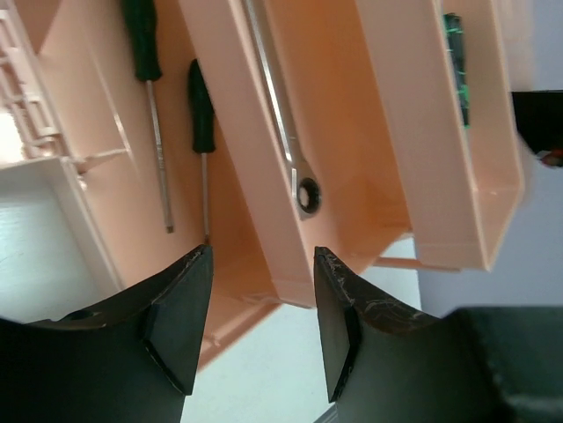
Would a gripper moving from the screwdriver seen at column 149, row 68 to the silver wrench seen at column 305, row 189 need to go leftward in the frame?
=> no
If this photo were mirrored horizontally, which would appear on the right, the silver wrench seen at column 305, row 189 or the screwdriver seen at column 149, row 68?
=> the screwdriver
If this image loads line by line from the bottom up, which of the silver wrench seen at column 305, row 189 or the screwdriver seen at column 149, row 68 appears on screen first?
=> the silver wrench
